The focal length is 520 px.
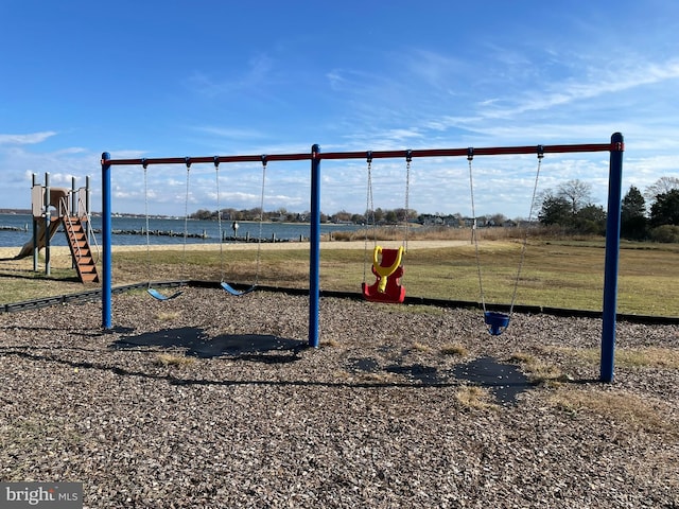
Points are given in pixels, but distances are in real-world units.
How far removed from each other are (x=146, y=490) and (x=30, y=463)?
934 millimetres

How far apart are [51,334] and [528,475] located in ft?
21.5

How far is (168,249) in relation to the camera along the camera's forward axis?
936 inches

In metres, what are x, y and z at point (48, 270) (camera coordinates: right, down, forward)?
(-7.96, 0.45, 14.14)

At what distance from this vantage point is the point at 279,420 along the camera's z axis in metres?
4.44

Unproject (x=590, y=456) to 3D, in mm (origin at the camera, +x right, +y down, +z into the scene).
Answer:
(1890, 1522, 3895)

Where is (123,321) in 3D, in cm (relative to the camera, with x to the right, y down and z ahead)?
(-348, 109, 834)

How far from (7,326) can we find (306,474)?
20.8 ft

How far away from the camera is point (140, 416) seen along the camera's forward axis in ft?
14.5

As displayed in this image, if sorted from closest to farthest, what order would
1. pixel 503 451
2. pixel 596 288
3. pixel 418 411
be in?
pixel 503 451 < pixel 418 411 < pixel 596 288

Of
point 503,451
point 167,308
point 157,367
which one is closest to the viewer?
point 503,451

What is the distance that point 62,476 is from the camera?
10.9ft

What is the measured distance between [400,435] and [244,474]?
1.36 metres

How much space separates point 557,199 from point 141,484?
64.6 meters

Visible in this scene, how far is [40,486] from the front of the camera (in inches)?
127

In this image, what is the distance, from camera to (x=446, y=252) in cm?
2975

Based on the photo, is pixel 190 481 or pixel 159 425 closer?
pixel 190 481

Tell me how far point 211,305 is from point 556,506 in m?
7.88

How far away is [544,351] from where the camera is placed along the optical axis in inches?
282

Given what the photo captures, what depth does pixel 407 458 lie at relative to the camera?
376 cm

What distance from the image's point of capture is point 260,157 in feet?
24.5

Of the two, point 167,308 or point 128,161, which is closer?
point 128,161
